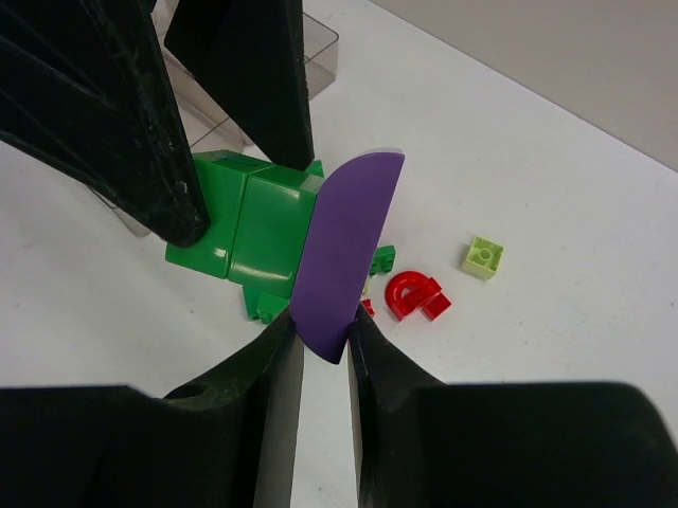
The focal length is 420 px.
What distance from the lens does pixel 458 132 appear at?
1.648 feet

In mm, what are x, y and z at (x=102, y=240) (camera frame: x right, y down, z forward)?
(-243, -17, 423)

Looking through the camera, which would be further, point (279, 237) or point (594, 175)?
point (594, 175)

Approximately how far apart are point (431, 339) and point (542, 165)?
255 mm

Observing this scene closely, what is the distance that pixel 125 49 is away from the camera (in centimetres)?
9.0

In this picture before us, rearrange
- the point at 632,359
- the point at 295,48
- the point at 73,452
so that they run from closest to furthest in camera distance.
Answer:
the point at 73,452, the point at 295,48, the point at 632,359

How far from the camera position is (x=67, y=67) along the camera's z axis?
0.096 metres

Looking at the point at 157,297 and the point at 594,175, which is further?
the point at 594,175

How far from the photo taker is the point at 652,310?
1.372 ft

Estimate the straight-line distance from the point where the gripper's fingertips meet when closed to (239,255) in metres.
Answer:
0.042

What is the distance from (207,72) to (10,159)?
436 millimetres

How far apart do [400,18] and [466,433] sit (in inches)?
25.85

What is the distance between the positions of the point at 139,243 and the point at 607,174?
1.733ft

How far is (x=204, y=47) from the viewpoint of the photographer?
0.155 metres

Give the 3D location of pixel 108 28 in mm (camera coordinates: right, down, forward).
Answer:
(-50, -49, 88)

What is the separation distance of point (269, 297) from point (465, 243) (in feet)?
0.694

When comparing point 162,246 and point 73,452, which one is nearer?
point 73,452

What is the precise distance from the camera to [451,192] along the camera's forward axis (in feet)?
1.530

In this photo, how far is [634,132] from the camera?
1.610 ft

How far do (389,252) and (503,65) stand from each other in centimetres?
32.4

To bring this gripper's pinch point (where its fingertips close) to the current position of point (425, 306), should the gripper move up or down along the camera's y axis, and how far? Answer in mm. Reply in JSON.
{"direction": "down", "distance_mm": 28}

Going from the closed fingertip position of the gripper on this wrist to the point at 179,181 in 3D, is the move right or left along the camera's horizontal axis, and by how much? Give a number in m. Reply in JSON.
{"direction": "left", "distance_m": 0.036}

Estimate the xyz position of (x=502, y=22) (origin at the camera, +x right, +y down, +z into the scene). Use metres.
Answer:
(0.193, -0.281, 0.496)

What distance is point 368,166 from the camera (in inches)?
4.32

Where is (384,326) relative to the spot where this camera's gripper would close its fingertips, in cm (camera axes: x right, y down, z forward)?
(4.6, 4.7, 25.1)

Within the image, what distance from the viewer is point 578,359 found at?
1.296 ft

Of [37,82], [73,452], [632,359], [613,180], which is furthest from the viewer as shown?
[613,180]
